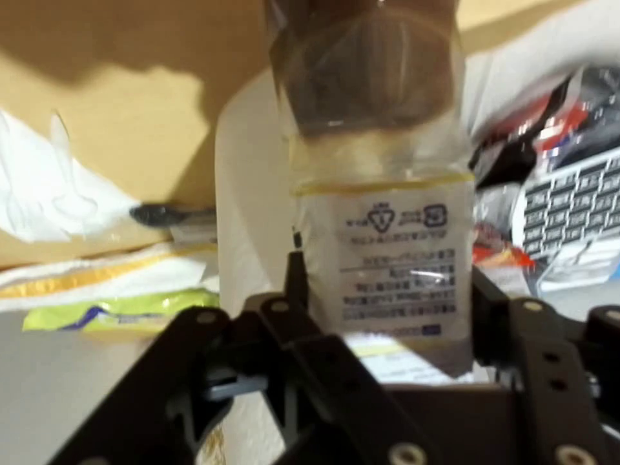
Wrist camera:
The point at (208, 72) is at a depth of 11.9 in.
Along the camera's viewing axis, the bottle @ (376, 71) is 5.0 in out.
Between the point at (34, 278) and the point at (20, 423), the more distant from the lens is the point at (20, 423).
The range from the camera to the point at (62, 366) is 31.0 in.
